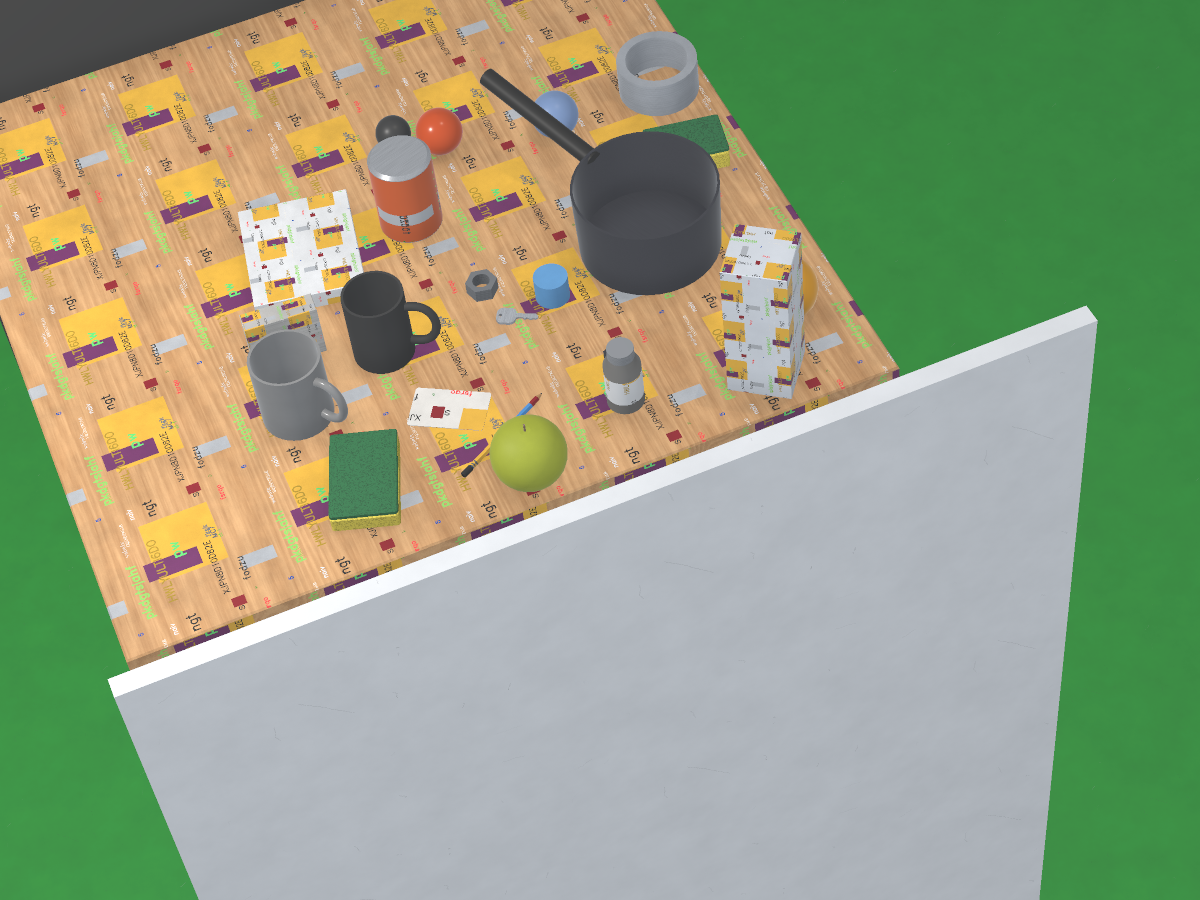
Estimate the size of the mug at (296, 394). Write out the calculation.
Physical span ≈ 12.1 cm
Edge pixels: (267, 334), (315, 434)
Span in the image = sqrt((315 - 267)^2 + (434 - 334)^2) = 111 px
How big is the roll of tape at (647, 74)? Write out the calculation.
Physical span ≈ 9.5 cm
Edge pixels: (618, 77), (697, 70)
Span in the image = sqrt((697 - 618)^2 + (77 - 70)^2) = 79 px
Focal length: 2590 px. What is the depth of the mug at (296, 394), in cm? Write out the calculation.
Distance = focal length * physical span / span in the image = 2590 * 12.1 / 111 = 282.3 cm
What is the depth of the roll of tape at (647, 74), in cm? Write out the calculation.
Distance = focal length * physical span / span in the image = 2590 * 9.5 / 79 = 311.5 cm
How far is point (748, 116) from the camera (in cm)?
430.1
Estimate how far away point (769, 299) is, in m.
2.714
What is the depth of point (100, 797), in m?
3.577
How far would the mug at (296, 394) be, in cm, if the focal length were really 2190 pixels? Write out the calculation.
Distance = focal length * physical span / span in the image = 2190 * 12.1 / 111 = 238.7 cm
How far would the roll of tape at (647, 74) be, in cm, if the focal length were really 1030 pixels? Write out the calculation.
Distance = focal length * physical span / span in the image = 1030 * 9.5 / 79 = 123.9 cm
